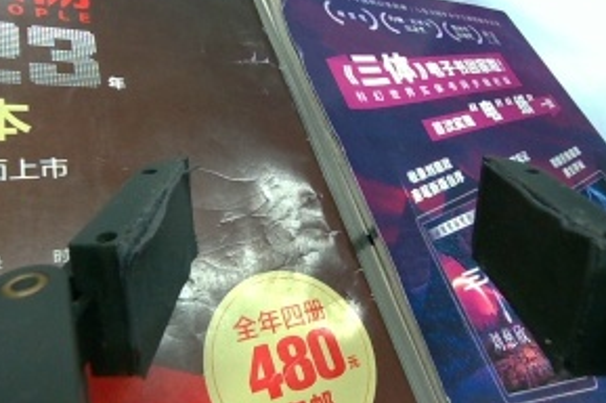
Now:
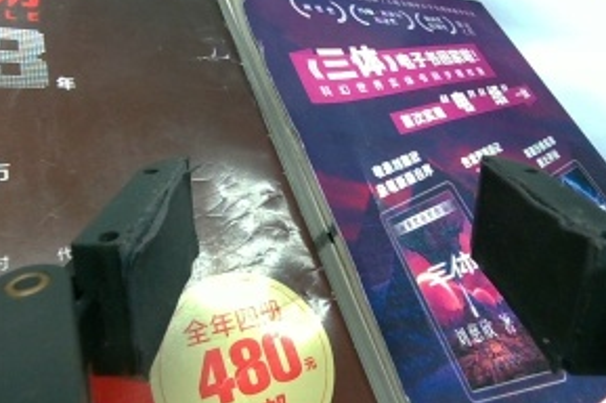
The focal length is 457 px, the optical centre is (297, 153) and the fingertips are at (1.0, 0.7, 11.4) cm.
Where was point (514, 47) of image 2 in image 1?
[538, 57]
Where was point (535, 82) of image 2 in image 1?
[559, 93]
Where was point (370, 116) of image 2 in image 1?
[404, 122]
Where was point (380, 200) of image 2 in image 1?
[415, 205]
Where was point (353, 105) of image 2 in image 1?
[387, 112]
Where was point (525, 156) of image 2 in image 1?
[551, 165]
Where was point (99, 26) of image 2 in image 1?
[146, 28]
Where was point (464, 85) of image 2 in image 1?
[491, 93]
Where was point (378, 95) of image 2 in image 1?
[410, 102]
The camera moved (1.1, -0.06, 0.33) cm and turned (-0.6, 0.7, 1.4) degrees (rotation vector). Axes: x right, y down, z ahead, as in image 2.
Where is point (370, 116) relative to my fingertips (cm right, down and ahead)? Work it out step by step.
Match in image 1: (404, 122)
Lens distortion: small
With the camera's turn undone = (404, 122) rotated by (0.6, -0.7, -1.4) degrees = (397, 115)
Parallax in x = 397 - 370 = 27 px
Pixels from centre = 397 - 297 = 100 px
Depth = (focal length × move right - pixels from centre × move ahead) / parallax = (457 × 1.1 - 100 × 0.33) / 27 = (502.7 - 33) / 27 = 469.7 / 27 = 17.4 cm
Right of the camera = (x - centre x) × depth / focal length = (370 - 297) × 17.4 / 457 = 2.8 cm
Down from the camera = (y - centre y) × depth / focal length = (116 - 153) × 17.4 / 457 = -1.4 cm
Offset = (right, down, depth) - fingertips = (2.8, -1.4, 17.4) - (1.0, 0.7, 11.4) = (1.8, -2.1, 6.0) cm
Between the fingers? no
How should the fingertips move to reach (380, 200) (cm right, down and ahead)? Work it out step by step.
Match in image 1: (415, 205)
Lens distortion: small
With the camera's turn undone = (415, 205) rotated by (0.6, -0.7, -1.4) degrees = (410, 197)
Parallax in x = 410 - 380 = 30 px
Pixels from centre = 410 - 297 = 113 px
Depth = (focal length × move right - pixels from centre × move ahead) / parallax = (457 × 1.1 - 113 × 0.33) / 30 = (502.7 - 37.29) / 30 = 465.41 / 30 = 15.5 cm
Right of the camera = (x - centre x) × depth / focal length = (380 - 297) × 15.5 / 457 = 2.8 cm
Down from the camera = (y - centre y) × depth / focal length = (200 - 153) × 15.5 / 457 = 1.6 cm
Offset = (right, down, depth) - fingertips = (2.8, 1.6, 15.5) - (1.0, 0.7, 11.4) = (1.8, 0.9, 4.1) cm
Between the fingers? no
